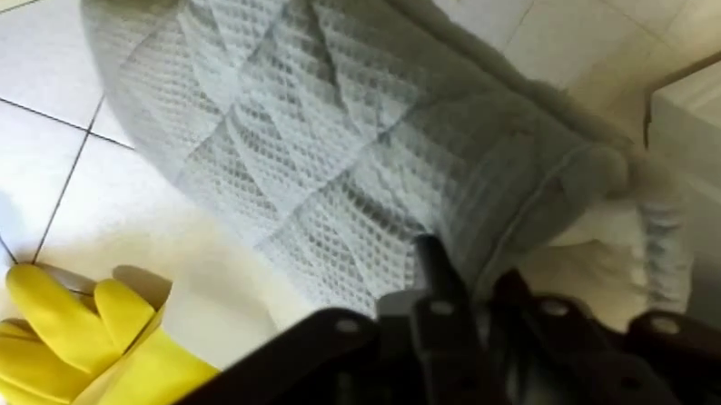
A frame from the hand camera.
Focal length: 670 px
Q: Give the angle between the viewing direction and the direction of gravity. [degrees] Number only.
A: 34
